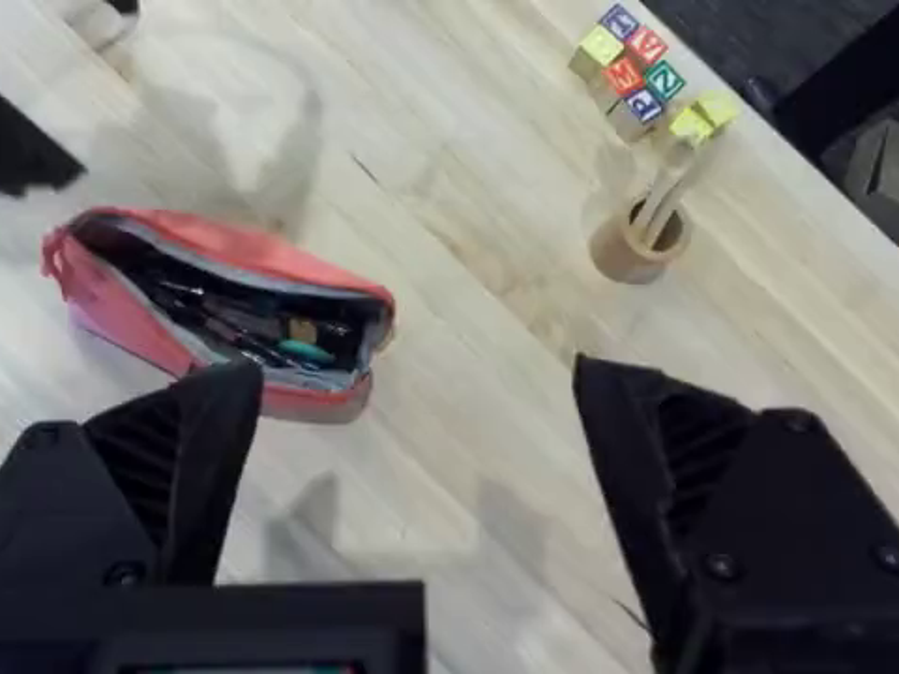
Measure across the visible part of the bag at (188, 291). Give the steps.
Real span: about 22.1 cm
Opposite edges: (47, 234), (369, 366)
Apparent span = sqrt((369 - 47)^2 + (366 - 234)^2) = 348 px
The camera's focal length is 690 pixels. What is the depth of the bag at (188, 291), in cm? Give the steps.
Depth = focal length * real span / apparent span = 690 * 22.1 / 348 = 43.8 cm
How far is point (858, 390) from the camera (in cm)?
58.4
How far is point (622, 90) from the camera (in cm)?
58.0
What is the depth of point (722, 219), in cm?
60.1
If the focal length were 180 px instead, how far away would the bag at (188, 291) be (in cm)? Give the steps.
Depth = focal length * real span / apparent span = 180 * 22.1 / 348 = 11.4 cm
